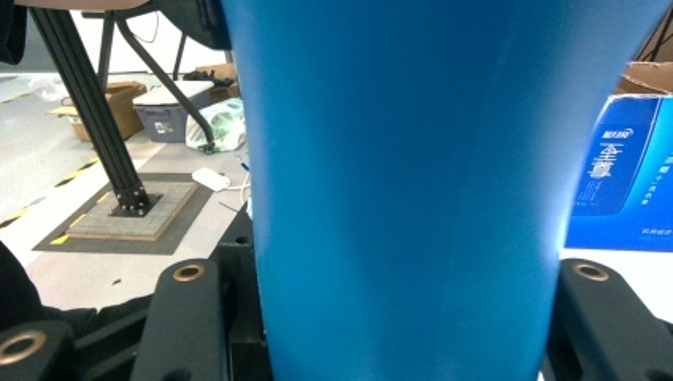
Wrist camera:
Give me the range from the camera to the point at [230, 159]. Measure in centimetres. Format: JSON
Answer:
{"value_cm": 198.1}
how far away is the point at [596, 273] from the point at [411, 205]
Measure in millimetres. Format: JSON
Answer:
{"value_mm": 54}
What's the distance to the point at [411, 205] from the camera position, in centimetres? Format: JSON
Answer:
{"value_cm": 4.5}
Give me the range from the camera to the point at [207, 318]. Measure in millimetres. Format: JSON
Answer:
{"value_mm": 62}
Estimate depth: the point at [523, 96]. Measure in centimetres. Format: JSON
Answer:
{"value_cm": 3.9}
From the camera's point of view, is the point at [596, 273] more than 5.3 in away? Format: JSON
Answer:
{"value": false}
